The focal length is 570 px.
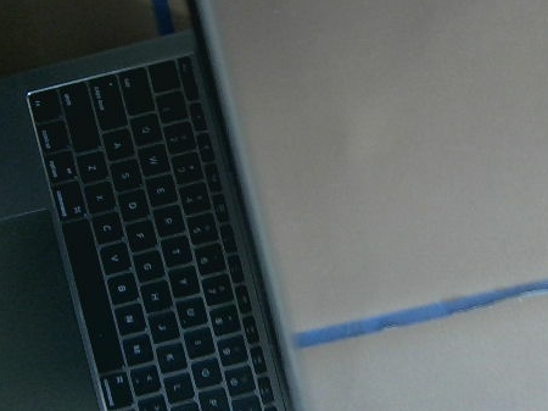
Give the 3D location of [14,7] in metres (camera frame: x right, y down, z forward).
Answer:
(-0.162, -0.123, 0.343)

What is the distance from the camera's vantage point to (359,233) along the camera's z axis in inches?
14.05

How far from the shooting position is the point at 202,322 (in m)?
0.35

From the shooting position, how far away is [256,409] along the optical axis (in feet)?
1.16

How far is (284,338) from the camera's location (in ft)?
0.49

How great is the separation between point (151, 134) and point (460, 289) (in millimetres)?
215

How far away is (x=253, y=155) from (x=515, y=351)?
20.4 centimetres

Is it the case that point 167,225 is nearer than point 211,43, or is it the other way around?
point 211,43

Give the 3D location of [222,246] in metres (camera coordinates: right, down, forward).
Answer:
(-0.032, 0.026, 0.350)

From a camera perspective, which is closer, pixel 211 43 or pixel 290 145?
pixel 211 43

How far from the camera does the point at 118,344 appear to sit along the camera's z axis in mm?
349

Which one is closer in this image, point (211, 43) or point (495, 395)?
point (211, 43)

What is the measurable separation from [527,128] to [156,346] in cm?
26.7

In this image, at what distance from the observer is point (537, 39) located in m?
0.35

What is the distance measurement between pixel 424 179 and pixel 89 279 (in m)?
0.22

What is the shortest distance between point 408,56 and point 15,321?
29.4 cm

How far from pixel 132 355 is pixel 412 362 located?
0.17m

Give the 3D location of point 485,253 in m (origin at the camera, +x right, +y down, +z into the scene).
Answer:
(0.132, 0.029, 0.360)

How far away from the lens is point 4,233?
34.5 cm

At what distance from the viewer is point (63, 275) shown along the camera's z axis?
0.35 meters

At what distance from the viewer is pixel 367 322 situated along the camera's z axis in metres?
0.36
